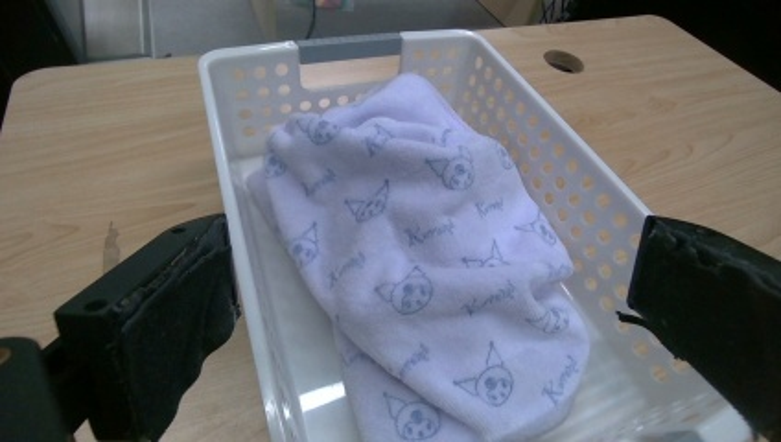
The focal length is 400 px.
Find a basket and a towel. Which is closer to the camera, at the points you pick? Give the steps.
Basket: at (647, 398), depth ≈ 23.1 cm
Towel: at (426, 251), depth ≈ 20.7 cm
Depths: 20.7 < 23.1
Closer to the camera: towel
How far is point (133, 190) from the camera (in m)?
0.284
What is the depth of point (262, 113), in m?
0.293
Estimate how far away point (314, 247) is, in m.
0.228
